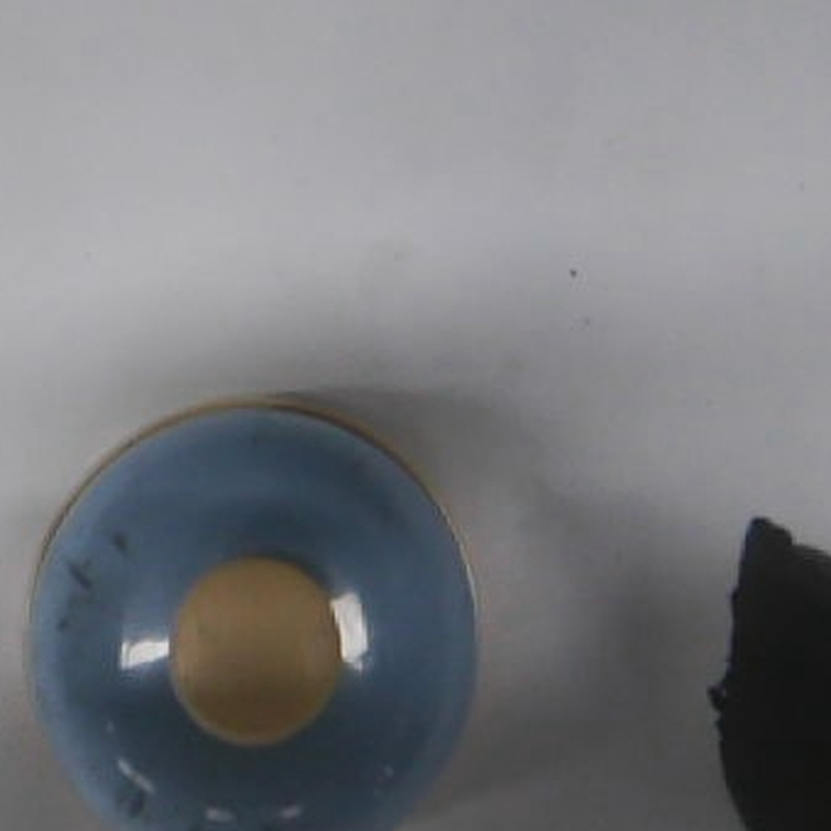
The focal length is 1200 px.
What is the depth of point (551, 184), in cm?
19.2
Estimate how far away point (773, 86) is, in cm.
19.5
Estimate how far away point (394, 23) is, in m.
0.196
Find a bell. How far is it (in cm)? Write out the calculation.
Location: (252, 666)
Edges: (30, 639), (475, 639)
Size in pixels = 475 - 30 = 445 px
Real size ≈ 5.6 cm
Distance = focal length * real size / size in pixels = 1200 * 5.6 / 445 = 15.1 cm
